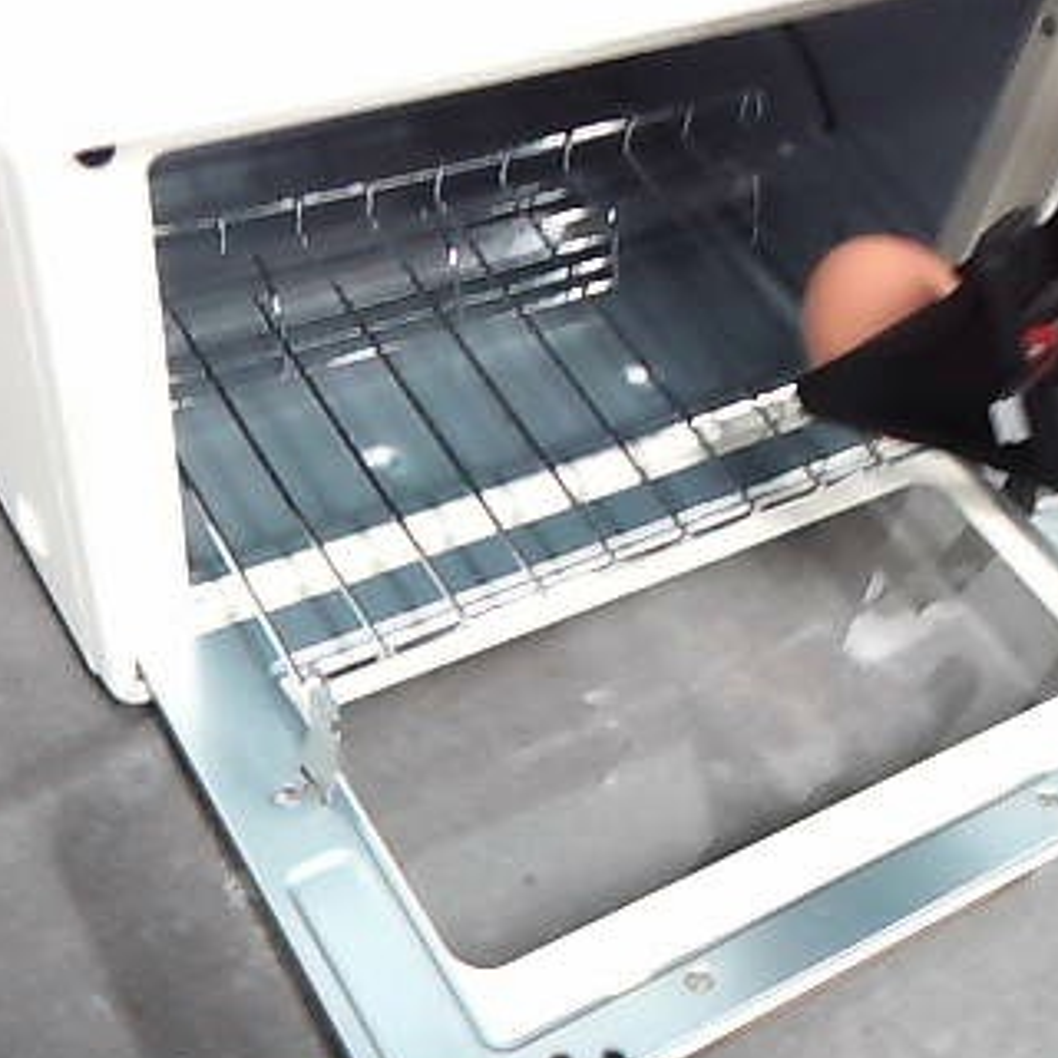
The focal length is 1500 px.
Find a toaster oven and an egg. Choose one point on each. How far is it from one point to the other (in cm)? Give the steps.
Toaster oven: pixel (348, 285), depth ≈ 52.6 cm
Egg: pixel (871, 282), depth ≈ 43.5 cm
Gap in the image plane ≈ 16.8 cm
Depth gap = 52.6 − 43.5 = 9.1 cm
Distance = √(gap in the image plane² + depth gap²) = √(16.8² + 9.1²) = 19.1 cm
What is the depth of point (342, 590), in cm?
42.2
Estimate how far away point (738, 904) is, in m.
0.388
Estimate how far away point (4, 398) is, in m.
0.371
